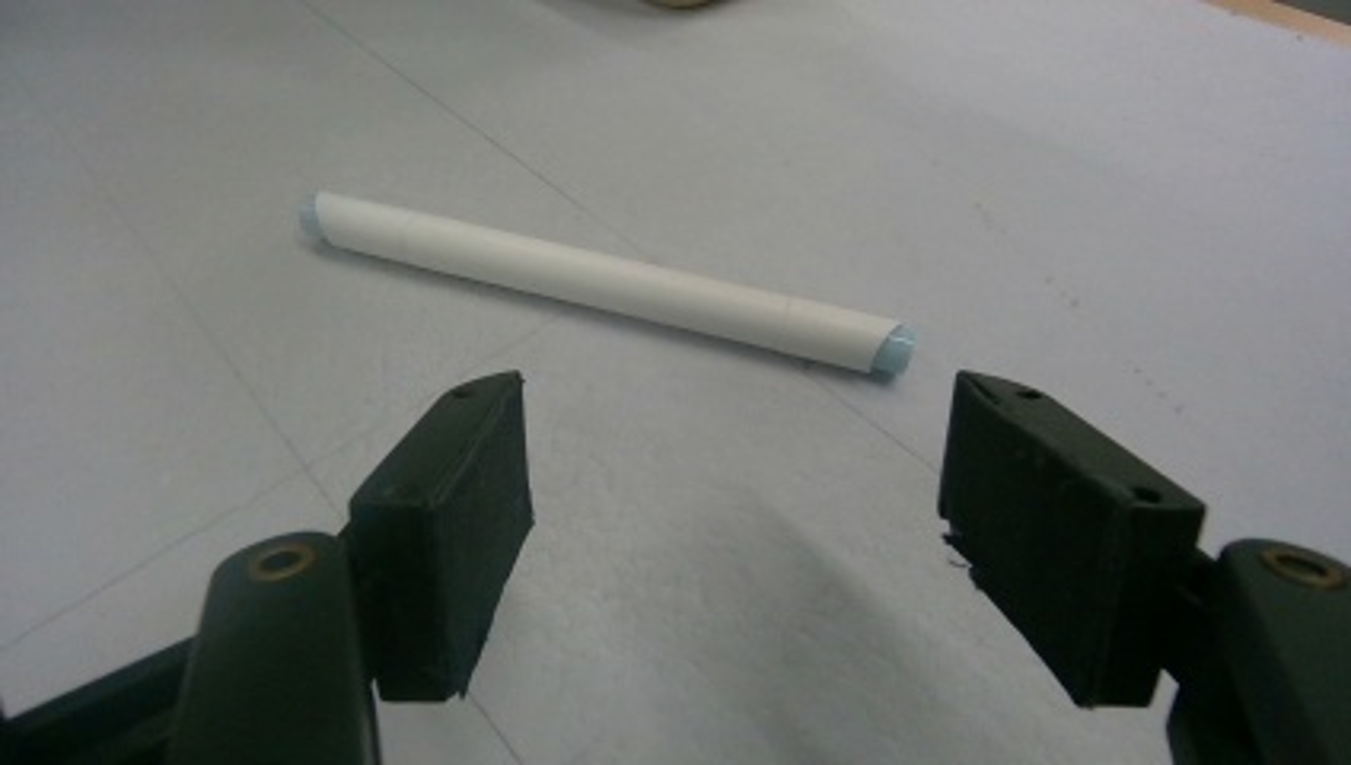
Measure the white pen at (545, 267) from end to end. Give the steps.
Real size ≈ 14.5 cm
Edge pixels: (304, 209), (908, 354)
Size in pixels = √((908 − 304)² + (354 − 209)²) = 621 px
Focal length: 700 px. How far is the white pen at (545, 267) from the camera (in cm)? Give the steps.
Depth = focal length × real size / size in pixels = 700 × 14.5 / 621 = 16.3 cm
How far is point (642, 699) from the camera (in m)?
0.113
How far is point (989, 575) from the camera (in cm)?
8.8
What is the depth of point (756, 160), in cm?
20.8
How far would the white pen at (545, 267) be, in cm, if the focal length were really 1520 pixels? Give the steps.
Depth = focal length × real size / size in pixels = 1520 × 14.5 / 621 = 35.5 cm
